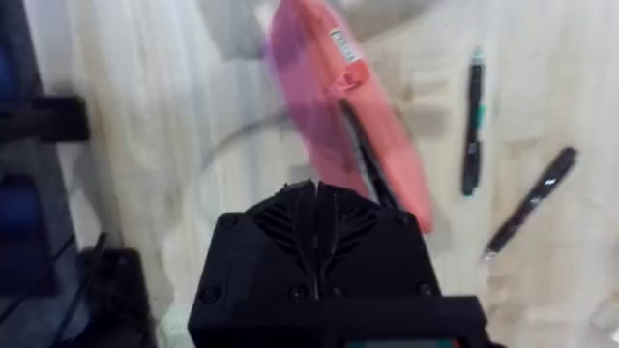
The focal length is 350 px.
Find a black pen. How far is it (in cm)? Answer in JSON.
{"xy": [562, 164], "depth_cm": 34.4}
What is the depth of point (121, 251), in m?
0.388
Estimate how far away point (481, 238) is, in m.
0.371
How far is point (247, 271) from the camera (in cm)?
13.7
